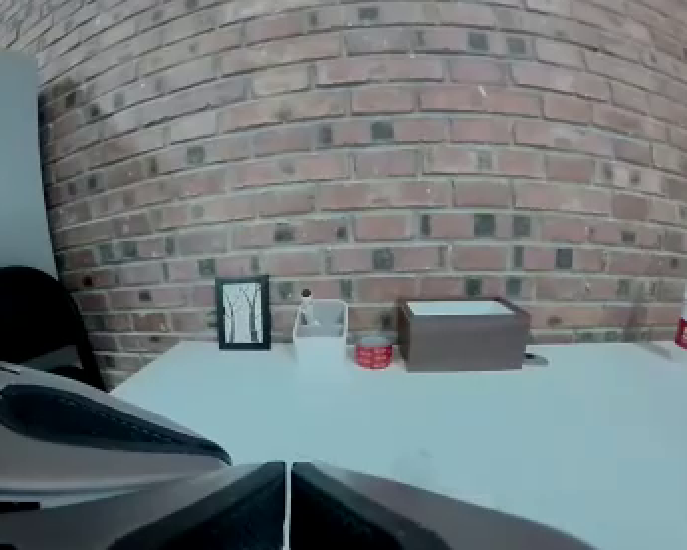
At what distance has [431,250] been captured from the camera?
0.562 metres

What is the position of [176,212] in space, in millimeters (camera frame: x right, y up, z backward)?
(-342, 140, -568)

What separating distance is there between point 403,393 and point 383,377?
0.053 m

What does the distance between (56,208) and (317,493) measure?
2.996 ft

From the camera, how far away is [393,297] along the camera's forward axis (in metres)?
0.582

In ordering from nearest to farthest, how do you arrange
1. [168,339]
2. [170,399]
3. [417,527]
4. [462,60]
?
[417,527]
[170,399]
[462,60]
[168,339]

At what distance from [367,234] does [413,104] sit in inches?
9.81

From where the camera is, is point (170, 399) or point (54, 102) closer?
point (170, 399)

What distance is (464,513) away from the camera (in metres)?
0.062

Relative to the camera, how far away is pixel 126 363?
2.102 ft

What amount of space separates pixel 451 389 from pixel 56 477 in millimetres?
455

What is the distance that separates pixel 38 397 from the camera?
70 millimetres

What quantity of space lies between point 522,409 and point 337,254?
0.396 m

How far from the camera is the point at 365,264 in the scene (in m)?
0.573

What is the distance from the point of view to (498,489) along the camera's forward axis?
0.771ft

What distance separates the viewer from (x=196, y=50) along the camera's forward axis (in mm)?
507

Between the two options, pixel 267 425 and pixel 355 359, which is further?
pixel 355 359

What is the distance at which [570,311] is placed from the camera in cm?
56.4

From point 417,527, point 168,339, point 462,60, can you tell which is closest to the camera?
point 417,527

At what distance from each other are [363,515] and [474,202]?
57.1cm

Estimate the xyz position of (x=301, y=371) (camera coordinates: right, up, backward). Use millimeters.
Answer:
(-68, -161, -480)

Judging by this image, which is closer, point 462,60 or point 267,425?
point 267,425

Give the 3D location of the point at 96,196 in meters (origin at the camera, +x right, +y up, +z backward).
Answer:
(-0.566, 0.207, -0.564)
